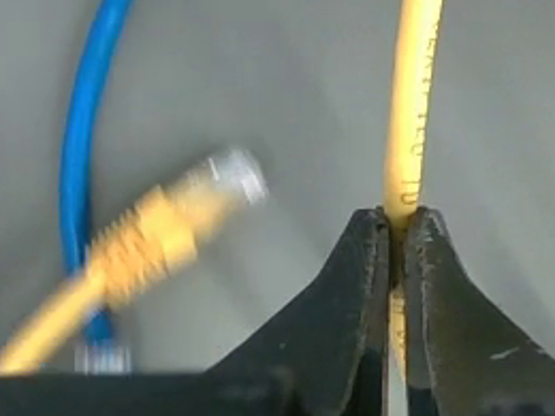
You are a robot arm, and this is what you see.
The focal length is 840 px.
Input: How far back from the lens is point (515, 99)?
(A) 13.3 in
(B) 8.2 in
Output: (B)
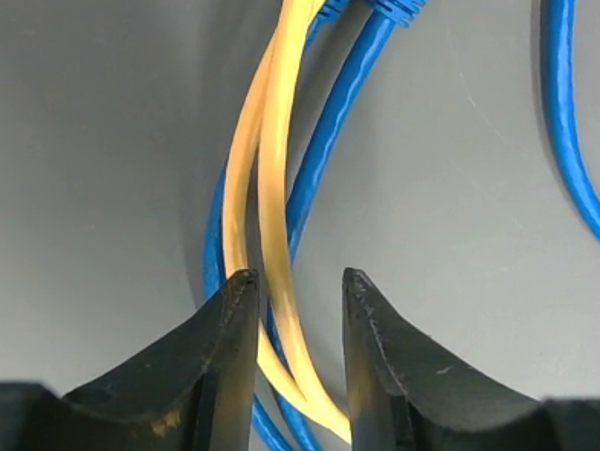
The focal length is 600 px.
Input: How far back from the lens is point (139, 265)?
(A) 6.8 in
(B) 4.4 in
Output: (A)
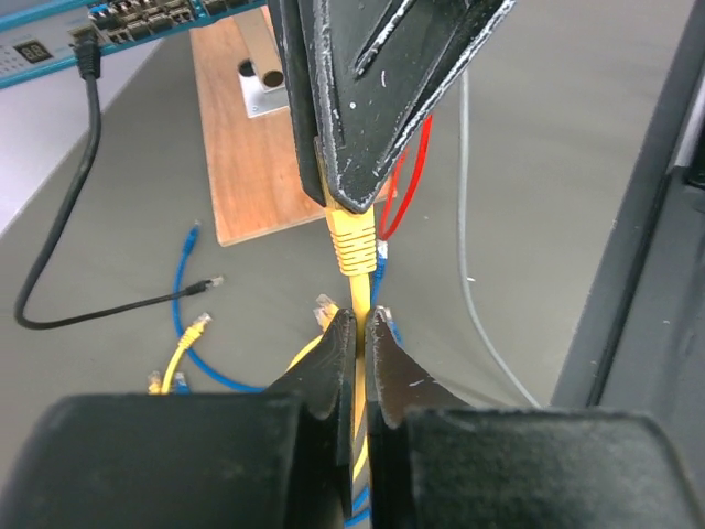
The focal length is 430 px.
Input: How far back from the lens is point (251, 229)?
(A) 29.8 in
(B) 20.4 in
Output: (B)
